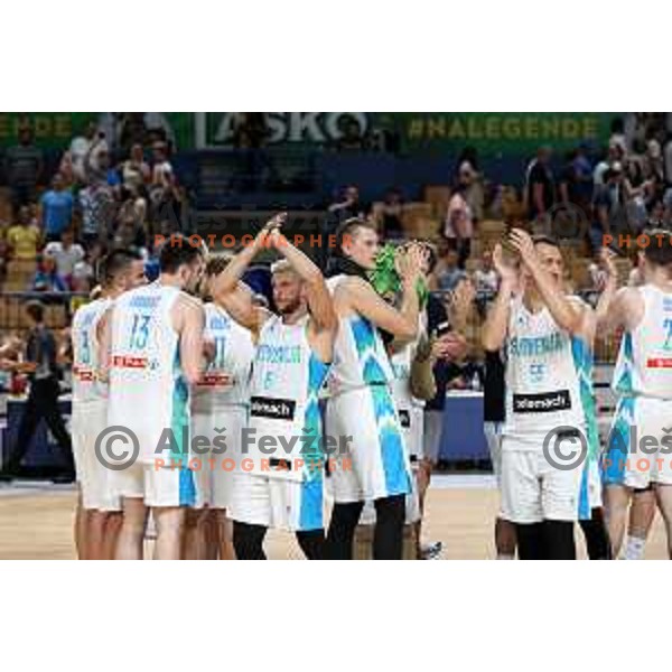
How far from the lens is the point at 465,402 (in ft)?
53.5

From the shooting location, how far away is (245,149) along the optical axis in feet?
70.4

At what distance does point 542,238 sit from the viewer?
968cm

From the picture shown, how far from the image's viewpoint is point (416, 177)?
838 inches

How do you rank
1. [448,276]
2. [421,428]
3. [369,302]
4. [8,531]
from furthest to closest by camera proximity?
[448,276]
[8,531]
[421,428]
[369,302]

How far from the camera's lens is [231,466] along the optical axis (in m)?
9.59

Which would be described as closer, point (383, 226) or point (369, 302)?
point (369, 302)

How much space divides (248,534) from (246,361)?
43.9 inches

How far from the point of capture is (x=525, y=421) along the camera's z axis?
30.8 ft

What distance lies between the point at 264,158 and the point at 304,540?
12545 mm

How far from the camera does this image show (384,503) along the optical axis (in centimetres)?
922

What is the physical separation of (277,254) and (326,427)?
8.67m

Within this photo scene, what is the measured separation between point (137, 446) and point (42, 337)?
6188 mm

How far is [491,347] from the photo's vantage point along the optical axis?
944 centimetres

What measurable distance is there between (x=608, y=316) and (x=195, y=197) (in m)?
11.1

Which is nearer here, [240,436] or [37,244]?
[240,436]

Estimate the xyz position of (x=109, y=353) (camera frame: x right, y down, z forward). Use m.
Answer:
(-1.09, 0.08, 9.62)

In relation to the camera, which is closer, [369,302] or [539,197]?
[369,302]

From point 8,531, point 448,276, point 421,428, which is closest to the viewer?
point 421,428

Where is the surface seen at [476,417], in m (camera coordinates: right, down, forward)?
(1.14, 0.66, 16.31)

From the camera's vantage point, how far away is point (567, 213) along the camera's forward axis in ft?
66.5

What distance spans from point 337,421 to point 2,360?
24.2 ft

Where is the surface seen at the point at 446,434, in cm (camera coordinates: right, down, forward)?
(90, 80, 1628)
